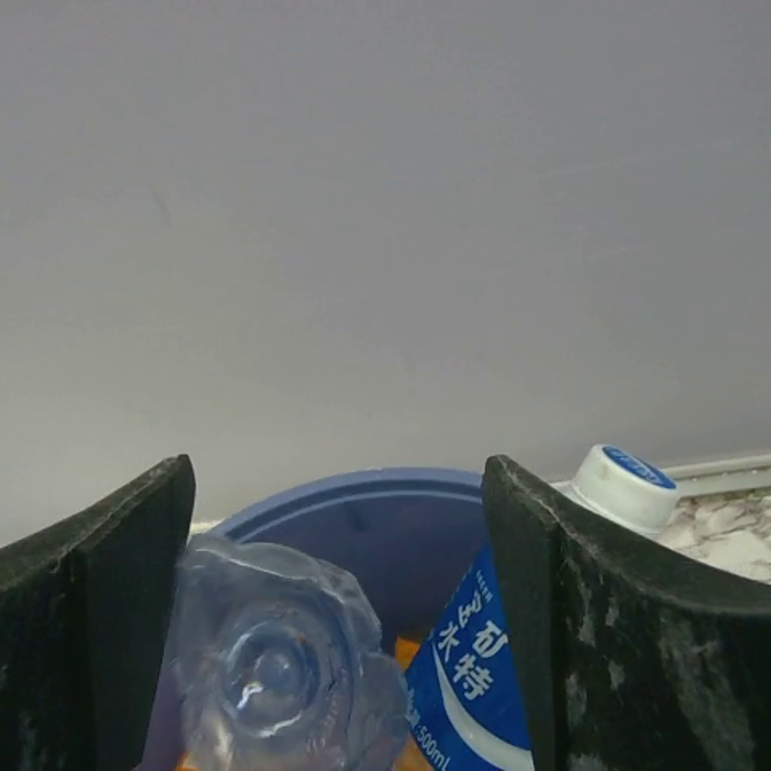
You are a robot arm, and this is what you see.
Input: How far left or right should I steer the arm to line up with the bin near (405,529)? Measure in cm.
Output: 2.5 centimeters right
Input: How far forward of the tool tip is the bin, along the tool axis? Measure in cm.
Output: 4.7 centimeters
Input: If I wanted my jaws lined up with the bottle near (465,710), how far would I slide sideways? Measure in cm.
Output: 3.7 centimeters right
